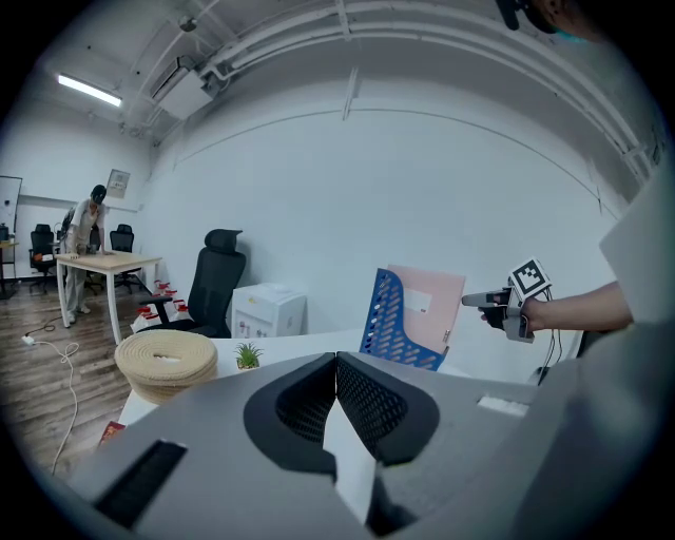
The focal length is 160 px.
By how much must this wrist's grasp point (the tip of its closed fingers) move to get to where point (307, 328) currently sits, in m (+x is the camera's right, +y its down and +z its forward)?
(-0.200, 0.314, 0.866)

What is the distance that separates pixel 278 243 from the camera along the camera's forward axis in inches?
39.87

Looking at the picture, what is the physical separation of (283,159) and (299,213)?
18.69 inches

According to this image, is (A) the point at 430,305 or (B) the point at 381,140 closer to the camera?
(A) the point at 430,305

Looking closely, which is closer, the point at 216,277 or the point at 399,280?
the point at 399,280

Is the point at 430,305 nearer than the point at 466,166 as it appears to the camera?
Yes

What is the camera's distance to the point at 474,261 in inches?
28.16

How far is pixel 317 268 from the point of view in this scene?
94.6 cm

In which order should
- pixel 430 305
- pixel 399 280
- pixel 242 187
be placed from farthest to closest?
pixel 242 187, pixel 399 280, pixel 430 305

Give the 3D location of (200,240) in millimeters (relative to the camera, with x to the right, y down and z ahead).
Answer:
(-1327, -292, 1261)

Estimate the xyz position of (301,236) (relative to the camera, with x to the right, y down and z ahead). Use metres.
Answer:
(-0.228, -0.214, 0.970)

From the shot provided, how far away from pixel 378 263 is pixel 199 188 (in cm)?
194.8

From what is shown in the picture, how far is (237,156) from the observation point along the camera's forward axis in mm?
1127

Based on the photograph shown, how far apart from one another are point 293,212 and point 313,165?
1.144ft

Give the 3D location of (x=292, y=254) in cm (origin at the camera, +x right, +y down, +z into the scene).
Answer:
(-28.5, -10.3, 98.8)

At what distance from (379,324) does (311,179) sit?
3.063 ft

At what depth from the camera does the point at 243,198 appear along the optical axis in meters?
1.100

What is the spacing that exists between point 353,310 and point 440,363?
572mm

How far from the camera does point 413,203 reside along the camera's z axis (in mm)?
792

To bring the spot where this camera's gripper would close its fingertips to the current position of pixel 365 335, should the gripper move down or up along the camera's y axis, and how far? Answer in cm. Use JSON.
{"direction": "down", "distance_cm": 17.7}

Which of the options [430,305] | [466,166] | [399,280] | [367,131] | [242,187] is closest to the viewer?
[430,305]

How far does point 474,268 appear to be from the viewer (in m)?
0.717

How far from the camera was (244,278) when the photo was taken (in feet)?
3.620

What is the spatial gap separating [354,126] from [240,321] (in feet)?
4.582

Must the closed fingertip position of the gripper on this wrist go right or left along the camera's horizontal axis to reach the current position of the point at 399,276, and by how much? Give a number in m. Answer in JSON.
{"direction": "right", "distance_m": 0.187}

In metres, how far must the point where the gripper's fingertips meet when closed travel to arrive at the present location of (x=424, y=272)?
0.413

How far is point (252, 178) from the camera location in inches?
42.26
